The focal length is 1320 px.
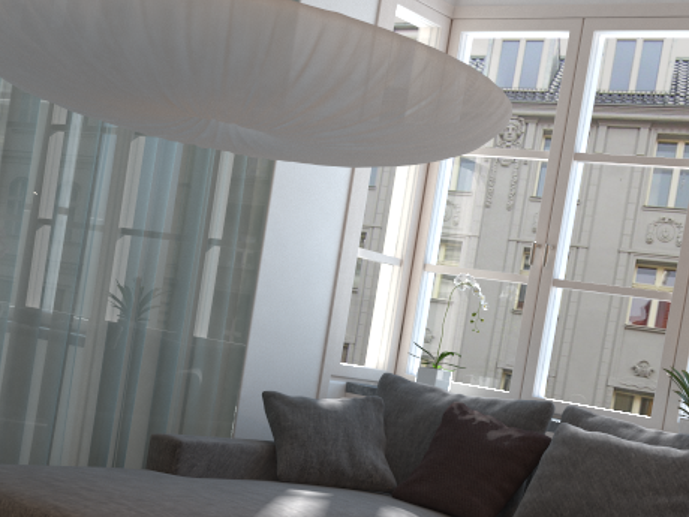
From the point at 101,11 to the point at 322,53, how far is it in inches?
18.0

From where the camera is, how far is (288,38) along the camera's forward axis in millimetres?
2891

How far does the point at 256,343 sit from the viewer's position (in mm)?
5361

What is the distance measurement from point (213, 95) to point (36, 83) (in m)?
0.56

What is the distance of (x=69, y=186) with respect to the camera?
465 cm

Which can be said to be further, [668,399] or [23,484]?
[668,399]

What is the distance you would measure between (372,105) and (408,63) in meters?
0.14

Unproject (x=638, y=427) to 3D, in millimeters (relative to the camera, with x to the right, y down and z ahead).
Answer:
(1039, 590, 4593)

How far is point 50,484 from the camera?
151 inches

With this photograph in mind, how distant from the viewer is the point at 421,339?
4335 centimetres

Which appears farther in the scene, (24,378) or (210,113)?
(24,378)

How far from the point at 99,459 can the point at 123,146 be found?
1101 millimetres

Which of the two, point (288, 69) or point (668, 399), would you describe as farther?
point (668, 399)

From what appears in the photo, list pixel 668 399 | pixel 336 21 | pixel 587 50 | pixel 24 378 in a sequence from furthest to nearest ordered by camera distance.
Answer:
pixel 587 50 > pixel 668 399 > pixel 24 378 > pixel 336 21

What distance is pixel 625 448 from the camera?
14.4 feet

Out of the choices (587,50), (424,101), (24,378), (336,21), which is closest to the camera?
(336,21)

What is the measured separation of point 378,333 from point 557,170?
122ft

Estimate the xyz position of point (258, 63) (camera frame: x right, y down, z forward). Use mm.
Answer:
(-176, -404, 2940)

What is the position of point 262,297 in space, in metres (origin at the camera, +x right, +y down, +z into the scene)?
(-0.32, 0.16, 5.37)

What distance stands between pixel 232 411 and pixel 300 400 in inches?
14.9

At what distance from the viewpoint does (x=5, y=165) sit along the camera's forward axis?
4463mm

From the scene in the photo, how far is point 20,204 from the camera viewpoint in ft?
14.8

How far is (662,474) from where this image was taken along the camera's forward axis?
167 inches
